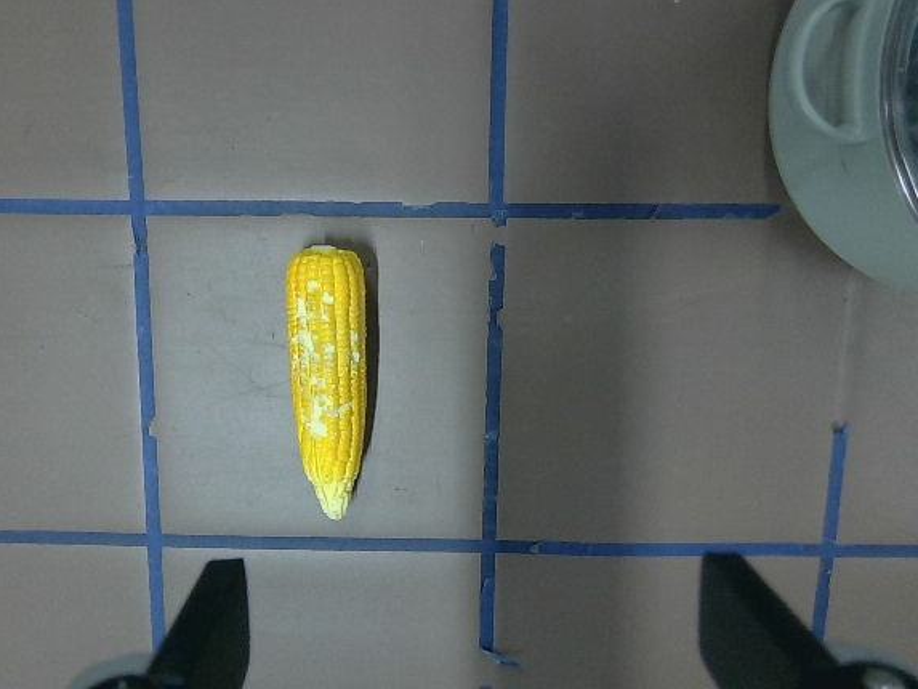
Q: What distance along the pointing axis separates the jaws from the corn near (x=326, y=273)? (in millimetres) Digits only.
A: 312
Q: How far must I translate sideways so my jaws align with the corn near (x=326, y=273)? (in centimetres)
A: left by 6.5
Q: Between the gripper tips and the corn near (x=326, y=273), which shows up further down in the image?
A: the gripper tips
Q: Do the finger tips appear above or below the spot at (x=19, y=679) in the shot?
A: above
